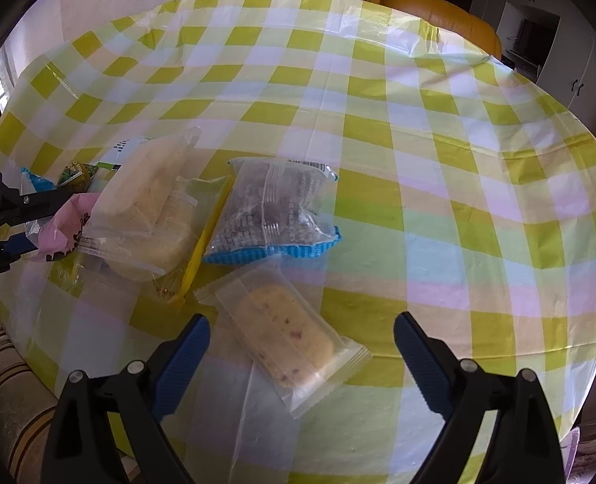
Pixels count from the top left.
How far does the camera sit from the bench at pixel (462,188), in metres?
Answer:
0.209
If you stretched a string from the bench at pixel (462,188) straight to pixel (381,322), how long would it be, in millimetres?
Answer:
178
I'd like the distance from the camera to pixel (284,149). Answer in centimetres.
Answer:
21.3
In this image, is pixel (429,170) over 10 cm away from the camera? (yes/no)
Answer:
yes
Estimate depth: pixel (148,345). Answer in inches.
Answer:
4.5
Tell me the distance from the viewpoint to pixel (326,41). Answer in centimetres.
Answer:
31.6
